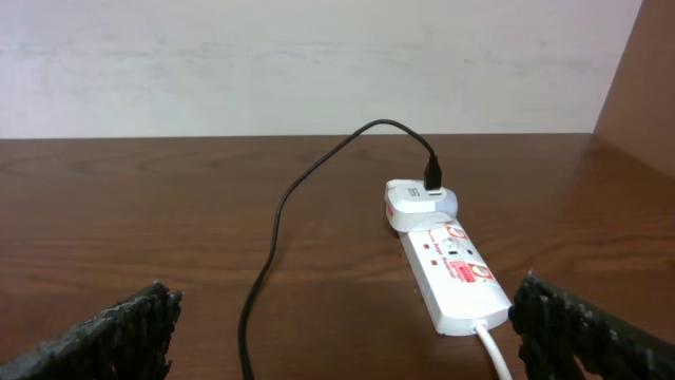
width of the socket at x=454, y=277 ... 6.2 centimeters
